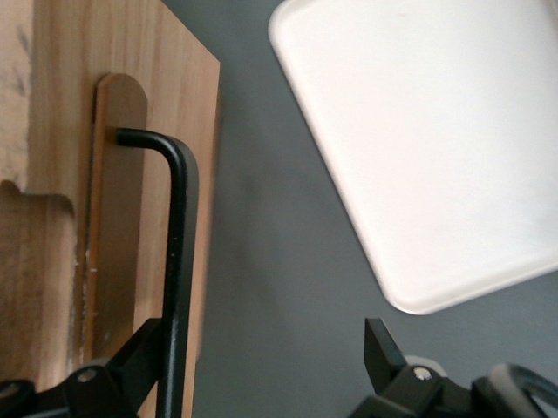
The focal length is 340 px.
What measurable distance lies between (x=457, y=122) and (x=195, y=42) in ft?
0.93

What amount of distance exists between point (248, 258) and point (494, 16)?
0.38 metres

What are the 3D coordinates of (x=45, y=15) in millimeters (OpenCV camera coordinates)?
(-74, -61, 104)

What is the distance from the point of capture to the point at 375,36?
14.44 inches

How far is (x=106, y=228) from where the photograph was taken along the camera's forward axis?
0.442ft

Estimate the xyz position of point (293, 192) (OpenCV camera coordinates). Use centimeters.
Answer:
(1.2, -2.0, 39.8)

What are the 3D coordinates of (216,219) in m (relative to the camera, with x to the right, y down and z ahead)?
(-0.082, 0.013, 0.418)

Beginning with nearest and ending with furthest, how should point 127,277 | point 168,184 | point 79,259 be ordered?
1. point 79,259
2. point 127,277
3. point 168,184

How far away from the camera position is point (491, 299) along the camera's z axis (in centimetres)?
36.9

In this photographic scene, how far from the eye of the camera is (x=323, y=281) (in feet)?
1.31

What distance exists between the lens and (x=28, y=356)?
0.391 ft

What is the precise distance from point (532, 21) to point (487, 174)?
6.27 inches

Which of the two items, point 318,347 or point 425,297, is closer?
point 425,297

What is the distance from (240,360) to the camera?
427mm

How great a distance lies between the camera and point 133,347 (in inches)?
4.54

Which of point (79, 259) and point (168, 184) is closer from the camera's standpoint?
point (79, 259)

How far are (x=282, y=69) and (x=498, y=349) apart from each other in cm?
40.2

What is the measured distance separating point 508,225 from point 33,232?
0.41m

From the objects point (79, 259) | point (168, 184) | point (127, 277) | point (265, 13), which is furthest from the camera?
point (265, 13)

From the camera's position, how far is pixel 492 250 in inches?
14.34

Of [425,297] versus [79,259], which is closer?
[79,259]

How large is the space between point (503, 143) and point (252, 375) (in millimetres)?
400

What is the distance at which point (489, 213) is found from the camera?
0.36 m
